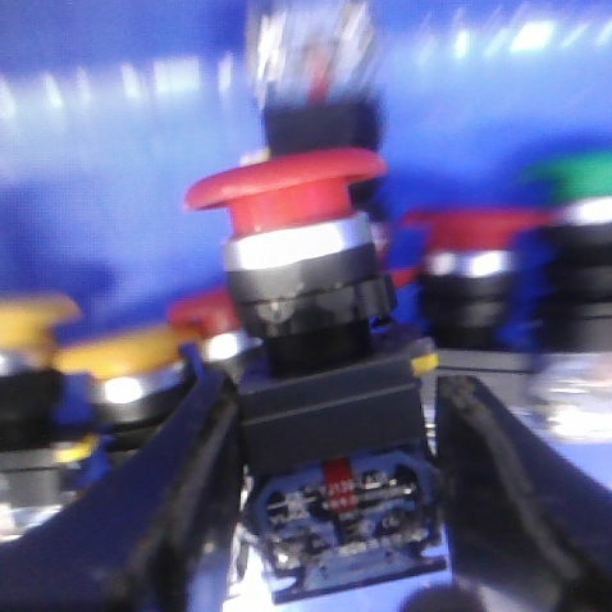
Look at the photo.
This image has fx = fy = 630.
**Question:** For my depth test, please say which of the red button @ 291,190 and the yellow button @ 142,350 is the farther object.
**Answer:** The yellow button is deeper.

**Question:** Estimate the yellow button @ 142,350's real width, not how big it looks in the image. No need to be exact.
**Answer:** About 11 mm, judging by the image.

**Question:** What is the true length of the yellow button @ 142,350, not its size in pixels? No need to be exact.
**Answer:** That's around 33 mm.

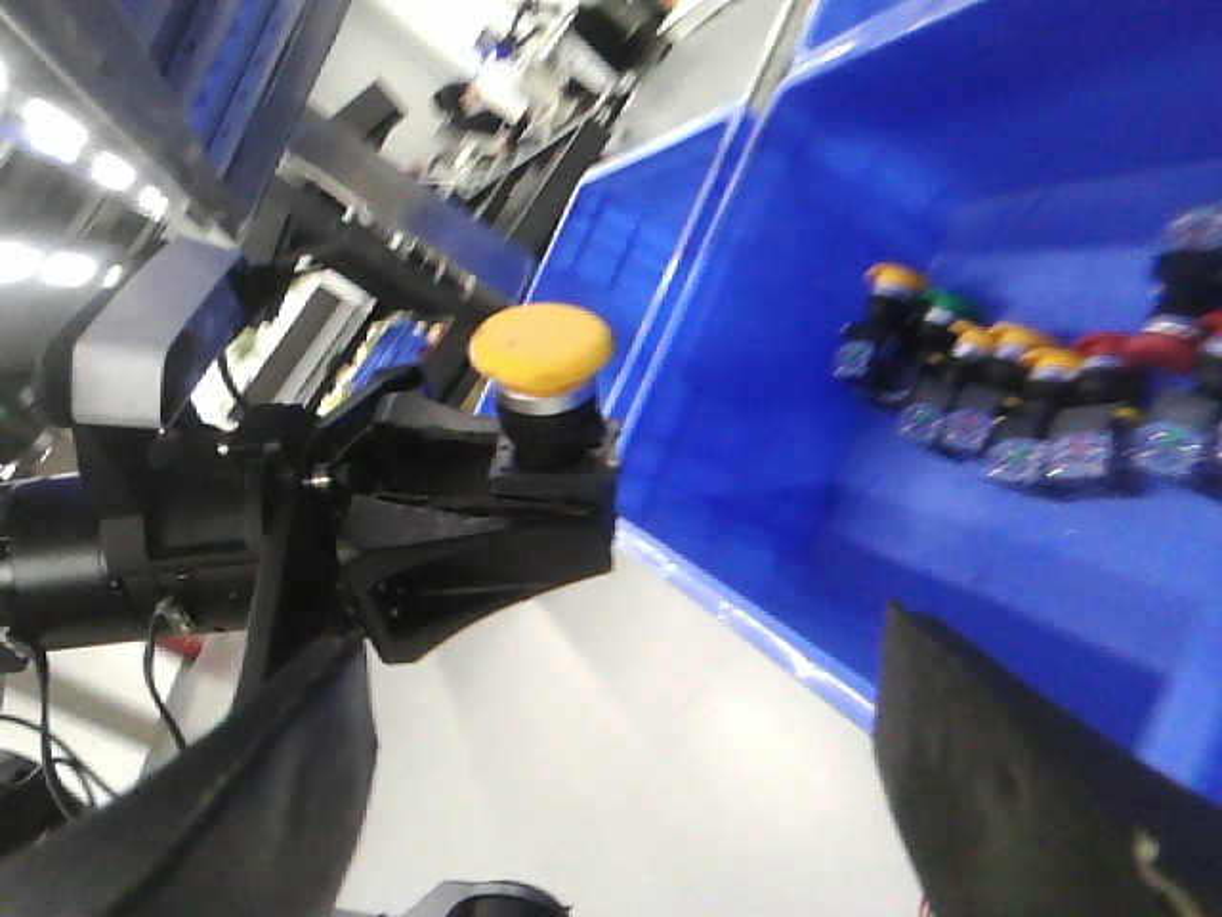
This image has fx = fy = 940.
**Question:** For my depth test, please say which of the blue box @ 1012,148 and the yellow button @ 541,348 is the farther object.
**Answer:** The blue box is deeper.

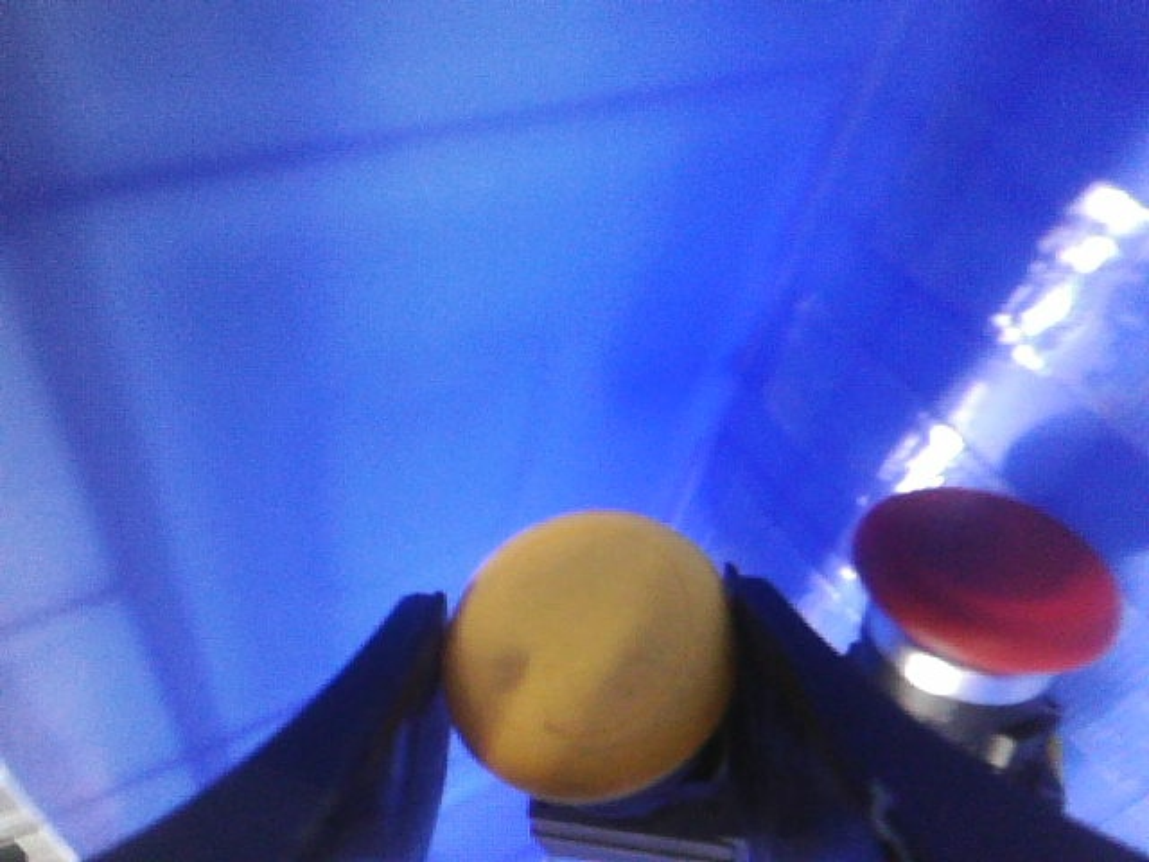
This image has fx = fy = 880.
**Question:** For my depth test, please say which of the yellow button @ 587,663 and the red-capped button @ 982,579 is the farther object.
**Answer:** The red-capped button is deeper.

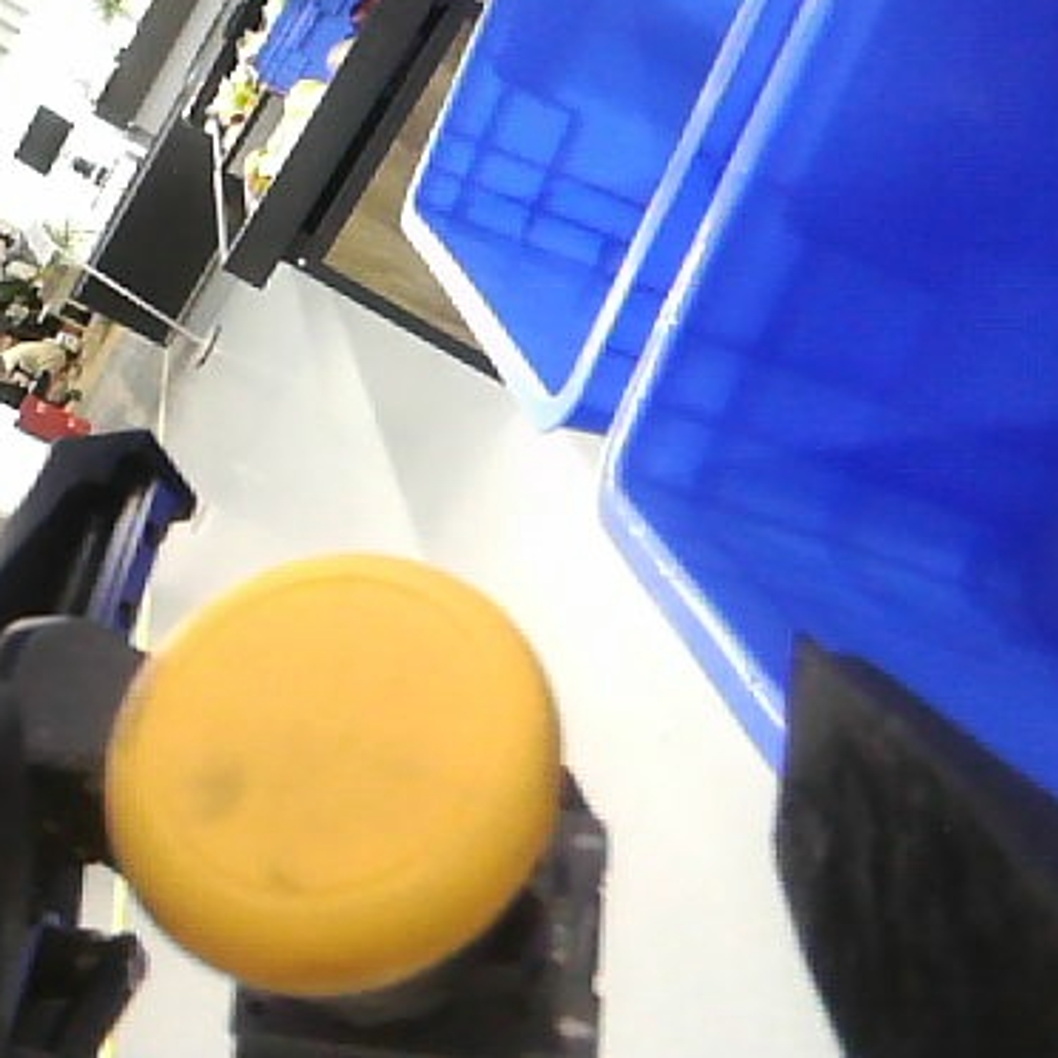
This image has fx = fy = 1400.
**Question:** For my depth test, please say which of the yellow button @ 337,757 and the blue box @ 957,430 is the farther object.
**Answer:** The blue box is deeper.

